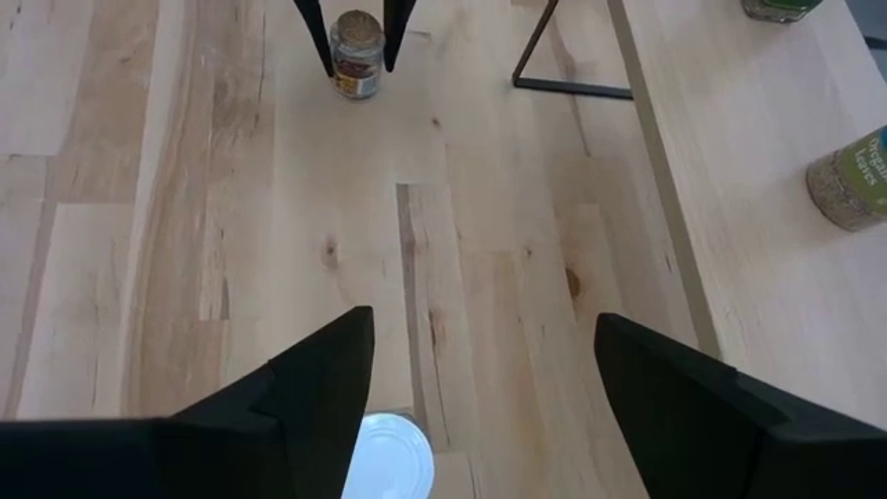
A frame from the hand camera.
With a gradient filter shading the lower part of the frame, which of the white lid or the green-lidded oregano jar at column 848, row 175 receives heavier shading?
(a) the white lid
(b) the green-lidded oregano jar

a

Looking at a see-through print of this image from behind, is the green-lidded oregano jar at column 848, row 175 to the right or left of the dark-lidded jar at column 355, row 32?
(a) left
(b) right

a

Which direction, right or left as seen by the camera, moves the green-lidded oregano jar at column 848, row 175 horizontally farther from the white lid?
(a) left
(b) right

b

For which would a laser rangefinder at the camera measure a longer light flight time: the dark-lidded jar at column 355, row 32 or the white lid?
(a) the dark-lidded jar
(b) the white lid

a

Which of the white lid or the green-lidded oregano jar at column 848, row 175 survives longer if the picture is cropped upward from its bottom?
(a) the white lid
(b) the green-lidded oregano jar

b

From the camera's view, to sweep the dark-lidded jar at column 355, row 32 away from the gripper, do you sweep to the left?
(a) no
(b) yes

b

